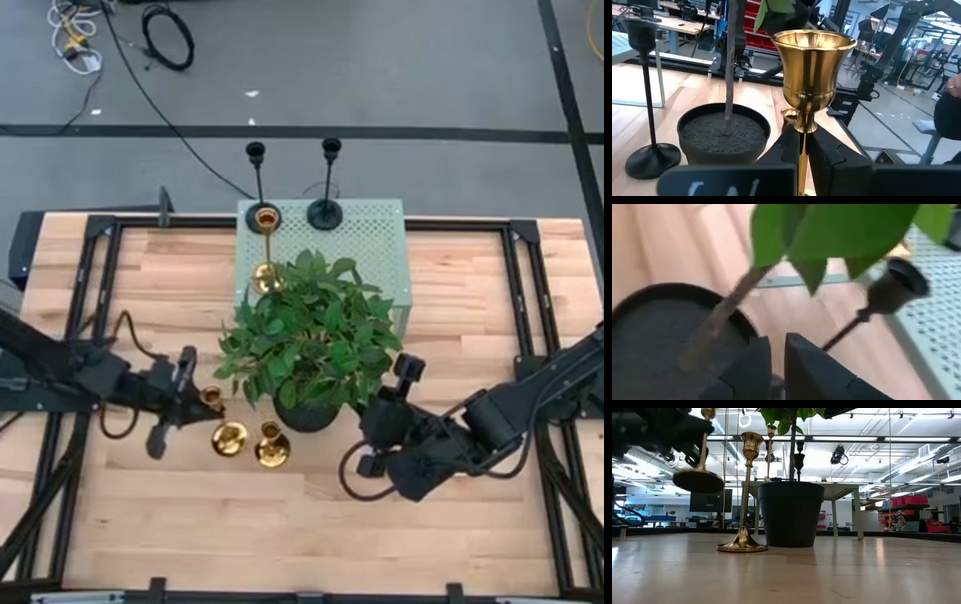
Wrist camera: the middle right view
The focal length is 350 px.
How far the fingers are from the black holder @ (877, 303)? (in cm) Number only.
13.6

